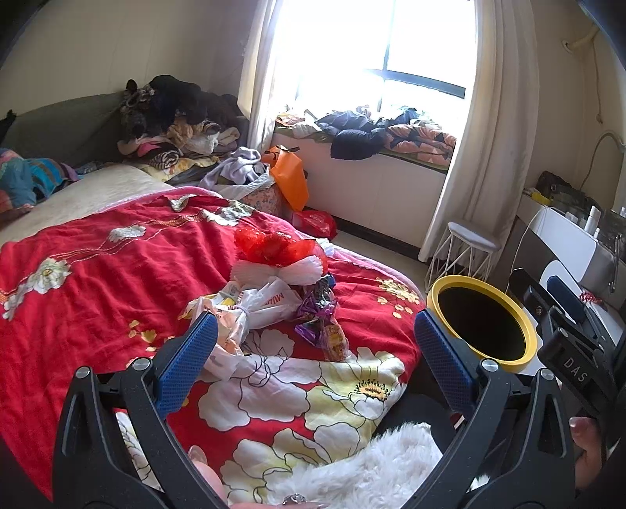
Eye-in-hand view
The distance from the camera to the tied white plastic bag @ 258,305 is 0.279 metres.
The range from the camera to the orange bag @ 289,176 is 1.561 metres.
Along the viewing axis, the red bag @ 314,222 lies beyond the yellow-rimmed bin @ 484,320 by 1.174 metres.
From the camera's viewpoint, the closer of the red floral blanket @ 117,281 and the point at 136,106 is the red floral blanket @ 117,281.
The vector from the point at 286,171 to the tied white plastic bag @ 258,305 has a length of 1.394 metres.
